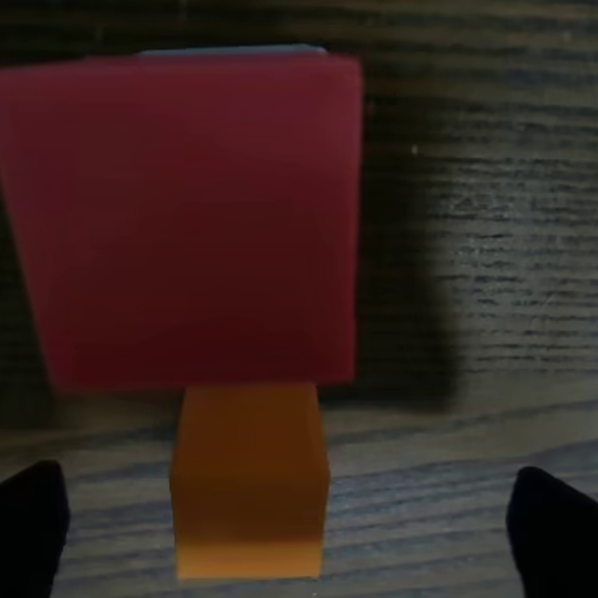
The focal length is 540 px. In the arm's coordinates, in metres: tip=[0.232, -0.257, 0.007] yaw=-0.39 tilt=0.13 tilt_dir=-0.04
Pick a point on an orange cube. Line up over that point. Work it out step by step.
Orange cube: at (248, 497)
Spot straight below the gripper: (281, 499)
Error right in the image: about -0.006 m
Error up in the image: about 0.009 m
Image right, in the arm's axes = (cos(yaw), sin(yaw)) = (cos(-0.39), sin(-0.39)) = (0.925, -0.380)
Image up, in the arm's axes = (-sin(yaw), cos(yaw)) = (0.380, 0.925)
Move = error right * image right + error up * image up = -0.006 * (0.925, -0.380) + 0.009 * (0.380, 0.925) = (-0.002, 0.011) m
New position = tip + move = (0.232, -0.257) + (-0.002, 0.011) = (0.230, -0.246) m
Length of the move = sqrt((-0.002)^2 + 0.011^2) = 0.011 m
Lined up already (within 0.02 m)? 0.011 < 0.02, so yes
